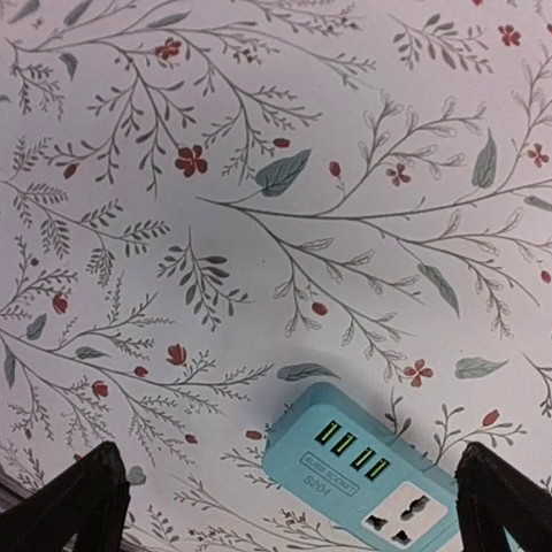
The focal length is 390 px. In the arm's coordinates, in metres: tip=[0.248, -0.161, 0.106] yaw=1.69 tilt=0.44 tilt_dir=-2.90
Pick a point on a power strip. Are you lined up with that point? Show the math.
Power strip: pixel (330, 453)
Going straight down, the gripper lands at: (303, 372)
Gap right in the picture ≈ 0.014 m
Gap up in the picture ≈ -0.032 m
Picture right, in the arm's axes = (cos(yaw), sin(yaw)) = (cos(1.69), sin(1.69)) = (-0.119, 0.993)
Picture up, in the arm's axes = (-sin(yaw), cos(yaw)) = (-0.993, -0.119)
Move = gap right · picture right + gap up · picture up = 0.014 · (-0.119, 0.993) + (-0.032) · (-0.993, -0.119) = (0.030, 0.018) m
Goal = tip + move = (0.248, -0.161) + (0.030, 0.018) = (0.278, -0.143) m
Distance to move = √(0.030² + 0.018²) = 0.035 m
Lined up (within 0.02 m)? 0.035 ≥ 0.02, so no
